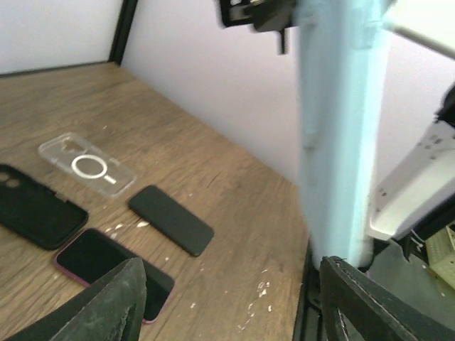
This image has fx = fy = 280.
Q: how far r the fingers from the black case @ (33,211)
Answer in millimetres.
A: 386
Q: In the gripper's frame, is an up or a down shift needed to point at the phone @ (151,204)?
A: down
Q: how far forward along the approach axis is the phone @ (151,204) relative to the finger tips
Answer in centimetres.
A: 33.5
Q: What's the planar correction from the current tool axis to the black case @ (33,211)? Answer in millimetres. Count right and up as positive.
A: [-267, -133]
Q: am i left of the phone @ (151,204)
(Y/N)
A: N
